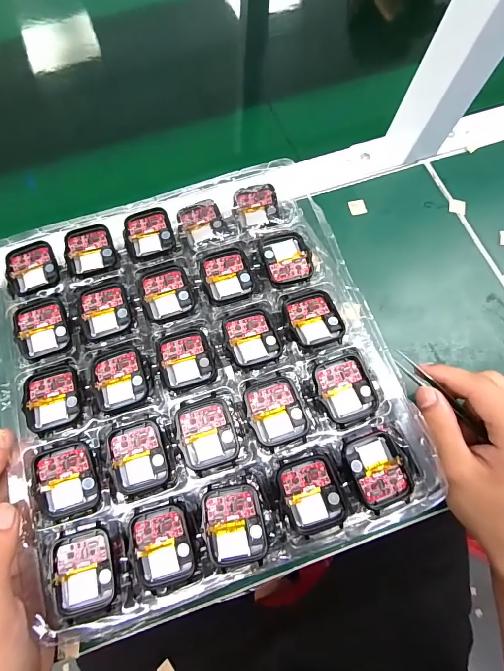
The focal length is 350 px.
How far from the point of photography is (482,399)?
0.24 m

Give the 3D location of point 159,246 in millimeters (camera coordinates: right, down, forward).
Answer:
(-77, -73, 283)

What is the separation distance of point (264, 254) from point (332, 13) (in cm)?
122.1

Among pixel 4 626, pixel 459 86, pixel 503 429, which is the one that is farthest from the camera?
pixel 459 86

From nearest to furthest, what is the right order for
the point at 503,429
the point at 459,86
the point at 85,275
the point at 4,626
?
the point at 4,626, the point at 503,429, the point at 85,275, the point at 459,86

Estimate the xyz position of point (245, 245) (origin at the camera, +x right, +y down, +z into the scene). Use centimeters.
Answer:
(-0.7, -7.3, 28.6)

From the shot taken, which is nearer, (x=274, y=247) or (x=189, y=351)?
(x=189, y=351)

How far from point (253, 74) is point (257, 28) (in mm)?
73

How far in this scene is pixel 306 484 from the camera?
0.23 m

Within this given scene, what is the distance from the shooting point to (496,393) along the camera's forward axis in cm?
24.0

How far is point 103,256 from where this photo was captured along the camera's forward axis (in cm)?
27.7

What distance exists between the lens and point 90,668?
1.289 feet

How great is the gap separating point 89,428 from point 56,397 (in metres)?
0.04

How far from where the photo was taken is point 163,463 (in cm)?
22.5

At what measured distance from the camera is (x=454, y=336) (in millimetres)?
325

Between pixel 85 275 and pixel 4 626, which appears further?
pixel 85 275

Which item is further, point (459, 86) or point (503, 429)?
point (459, 86)

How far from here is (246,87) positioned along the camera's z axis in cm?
72.1

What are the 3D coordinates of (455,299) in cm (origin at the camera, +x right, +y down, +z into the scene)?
(18.3, -3.3, 33.8)

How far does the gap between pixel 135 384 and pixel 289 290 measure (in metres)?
0.14

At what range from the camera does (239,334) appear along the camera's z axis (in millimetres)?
259

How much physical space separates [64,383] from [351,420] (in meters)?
0.20
